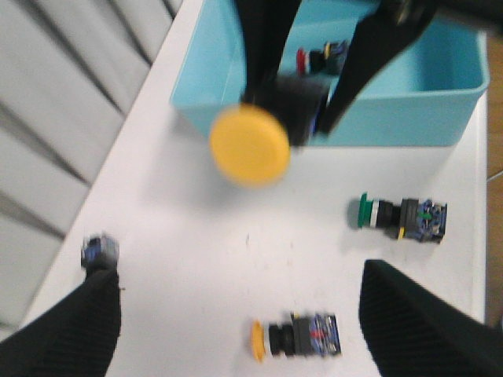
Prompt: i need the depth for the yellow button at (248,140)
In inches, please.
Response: Around 7.3 inches

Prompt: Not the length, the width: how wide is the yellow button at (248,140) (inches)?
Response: Around 1.6 inches

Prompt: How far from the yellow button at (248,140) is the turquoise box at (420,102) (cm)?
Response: Around 22.6 centimeters

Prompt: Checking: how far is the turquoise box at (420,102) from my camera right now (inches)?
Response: Around 13.6 inches

